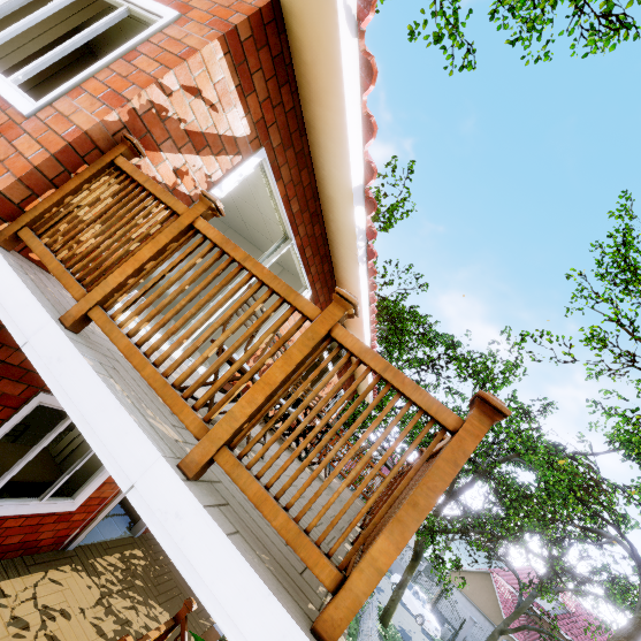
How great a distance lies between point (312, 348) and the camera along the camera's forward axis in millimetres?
1748

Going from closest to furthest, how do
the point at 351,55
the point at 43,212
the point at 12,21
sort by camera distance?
the point at 43,212, the point at 351,55, the point at 12,21

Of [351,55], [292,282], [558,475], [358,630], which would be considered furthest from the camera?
[358,630]

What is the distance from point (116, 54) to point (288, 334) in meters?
2.61

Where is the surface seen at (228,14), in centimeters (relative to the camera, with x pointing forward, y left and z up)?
(280, 71, 236)

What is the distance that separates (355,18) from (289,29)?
24.1 inches

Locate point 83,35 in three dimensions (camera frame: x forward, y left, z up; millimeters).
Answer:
(2994, 1928, 2328)

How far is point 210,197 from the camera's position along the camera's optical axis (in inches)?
86.7

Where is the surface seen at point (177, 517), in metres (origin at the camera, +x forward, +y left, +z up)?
(1.47, 0.56, -0.77)

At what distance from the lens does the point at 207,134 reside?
3.10 metres

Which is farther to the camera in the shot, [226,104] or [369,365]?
[226,104]

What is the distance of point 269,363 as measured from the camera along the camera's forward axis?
676cm

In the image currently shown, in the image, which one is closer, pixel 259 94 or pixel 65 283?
pixel 65 283

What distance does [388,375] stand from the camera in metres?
1.65

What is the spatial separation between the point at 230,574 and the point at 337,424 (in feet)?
2.20

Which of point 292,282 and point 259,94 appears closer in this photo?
point 259,94

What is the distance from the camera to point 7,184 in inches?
90.9

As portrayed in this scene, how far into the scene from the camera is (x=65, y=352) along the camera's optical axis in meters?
1.86

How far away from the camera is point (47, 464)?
16.5 feet

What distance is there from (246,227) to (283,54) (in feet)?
18.6

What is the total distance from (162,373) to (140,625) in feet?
18.0

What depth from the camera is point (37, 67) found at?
2.91 meters

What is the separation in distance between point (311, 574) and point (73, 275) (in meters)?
2.10
